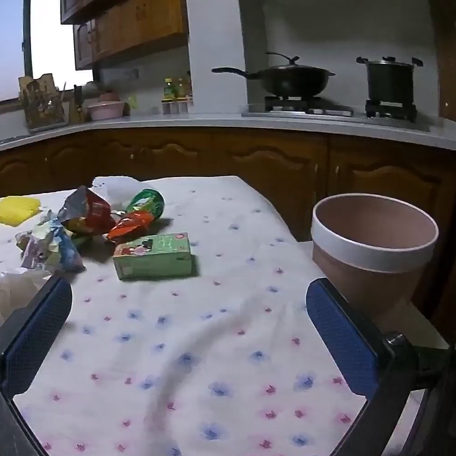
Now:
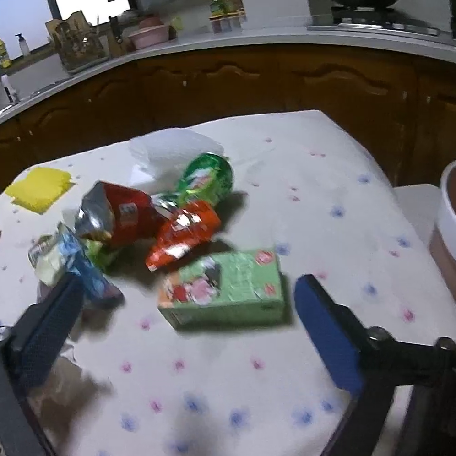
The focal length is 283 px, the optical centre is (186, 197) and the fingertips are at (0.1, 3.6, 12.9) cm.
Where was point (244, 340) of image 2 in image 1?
[167, 283]
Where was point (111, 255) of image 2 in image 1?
[80, 239]
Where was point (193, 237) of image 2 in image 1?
[136, 225]
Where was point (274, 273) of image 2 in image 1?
[185, 242]
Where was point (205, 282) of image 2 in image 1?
[142, 247]
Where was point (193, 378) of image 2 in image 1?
[133, 302]
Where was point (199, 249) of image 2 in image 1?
[139, 233]
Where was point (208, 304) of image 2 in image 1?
[143, 254]
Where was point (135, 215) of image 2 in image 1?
[101, 211]
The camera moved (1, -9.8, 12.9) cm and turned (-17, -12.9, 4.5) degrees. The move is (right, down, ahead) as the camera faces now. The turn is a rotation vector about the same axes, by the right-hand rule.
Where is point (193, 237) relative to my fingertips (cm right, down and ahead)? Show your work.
In image 1: (136, 225)
Lens distortion: small
With the camera's turn undone = (136, 225) rotated by (17, 12.9, -4.5) degrees = (199, 141)
Parallax in y = 141 - 237 = -96 px
Pixels from centre = 141 - 197 = -56 px
Depth = (focal length * move down - pixels from centre * move ahead) / parallax = (283 * (-9.8) - (-56) * 12.9) / (-96) = (-2773.4 - (-722.4)) / (-96) = -2051 / (-96) = 21.4 cm
Right of the camera = (x - centre x) * depth / focal length = (193 - 186) * 21.4 / 283 = 0.5 cm
Down from the camera = (y - centre y) * depth / focal length = (237 - 197) * 21.4 / 283 = 3.0 cm
Offset = (right, down, depth) - fingertips = (0.5, 3.0, 21.4) - (0.1, 3.6, 12.9) = (0.4, -0.6, 8.5) cm
Between the fingers? no
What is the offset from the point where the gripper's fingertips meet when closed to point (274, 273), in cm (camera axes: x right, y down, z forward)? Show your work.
In image 1: (185, 242)
Lens distortion: small
With the camera's turn undone = (185, 242) rotated by (17, 12.9, -4.5) degrees = (250, 155)
Parallax in y = 155 - 273 = -118 px
Pixels from centre = 155 - 197 = -42 px
Depth = (focal length * move down - pixels from centre * move ahead) / parallax = (283 * (-9.8) - (-42) * 12.9) / (-118) = (-2773.4 - (-541.8)) / (-118) = -2231.6 / (-118) = 18.9 cm
Right of the camera: about 6.2 cm
Down from the camera: about 5.4 cm
Offset = (right, down, depth) - fingertips = (6.2, 5.4, 18.9) - (0.1, 3.6, 12.9) = (6.1, 1.8, 6.0) cm
Between the fingers? no
